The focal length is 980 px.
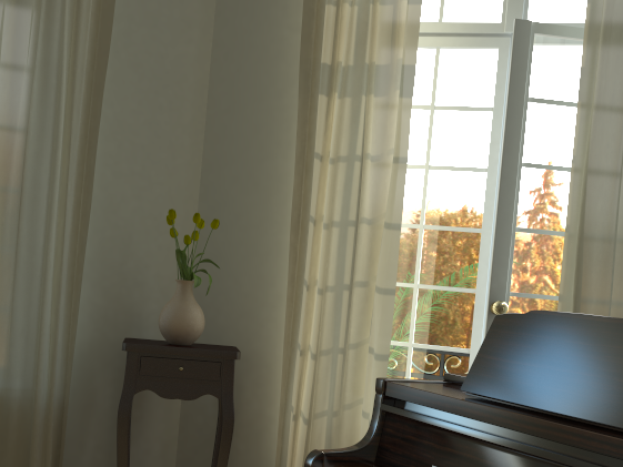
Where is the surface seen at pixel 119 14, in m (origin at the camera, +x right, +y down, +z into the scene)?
(-0.90, -1.02, 4.64)

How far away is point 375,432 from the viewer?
326 centimetres

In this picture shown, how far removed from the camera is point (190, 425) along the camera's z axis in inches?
188

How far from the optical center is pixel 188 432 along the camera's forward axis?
4.76 metres

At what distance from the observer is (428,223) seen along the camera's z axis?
482cm

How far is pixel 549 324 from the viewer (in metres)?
2.85

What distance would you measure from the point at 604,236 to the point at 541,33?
991 mm

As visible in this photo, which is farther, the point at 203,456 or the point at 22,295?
the point at 203,456

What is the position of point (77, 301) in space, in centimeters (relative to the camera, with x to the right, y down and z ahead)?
(-105, 30, 437)

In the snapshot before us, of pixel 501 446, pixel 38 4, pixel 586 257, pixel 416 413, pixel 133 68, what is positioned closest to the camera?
pixel 501 446

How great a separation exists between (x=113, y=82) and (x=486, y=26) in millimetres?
1786

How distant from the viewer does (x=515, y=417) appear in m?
2.69

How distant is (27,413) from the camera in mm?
4250

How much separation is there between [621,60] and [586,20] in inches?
8.7

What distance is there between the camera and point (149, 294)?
4708mm

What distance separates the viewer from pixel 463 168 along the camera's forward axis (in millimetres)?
4790

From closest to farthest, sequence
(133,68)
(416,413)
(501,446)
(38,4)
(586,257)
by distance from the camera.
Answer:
(501,446) → (416,413) → (586,257) → (38,4) → (133,68)

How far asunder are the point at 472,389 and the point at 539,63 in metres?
2.02

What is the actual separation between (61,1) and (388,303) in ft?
6.36

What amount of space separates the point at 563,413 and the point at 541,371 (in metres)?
0.18

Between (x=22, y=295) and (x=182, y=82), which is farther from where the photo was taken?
(x=182, y=82)

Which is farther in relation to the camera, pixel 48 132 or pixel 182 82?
pixel 182 82

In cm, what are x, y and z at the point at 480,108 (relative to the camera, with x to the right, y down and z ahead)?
(80, -60, 479)
